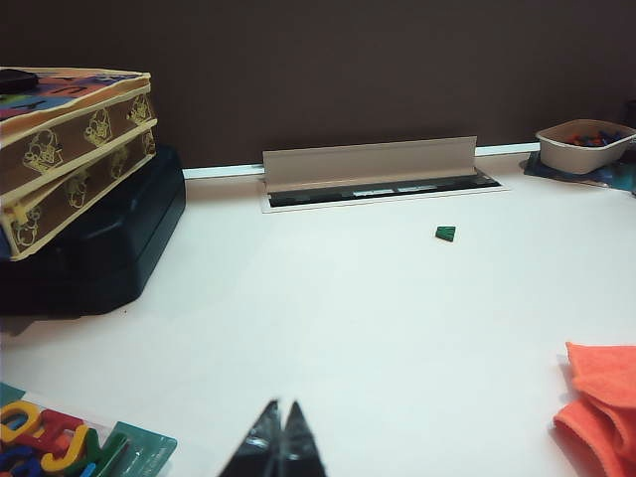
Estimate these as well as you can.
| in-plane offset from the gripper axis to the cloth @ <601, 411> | Right by 20.8 cm and down by 19.0 cm |
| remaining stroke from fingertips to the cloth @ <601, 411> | 16.5 cm |
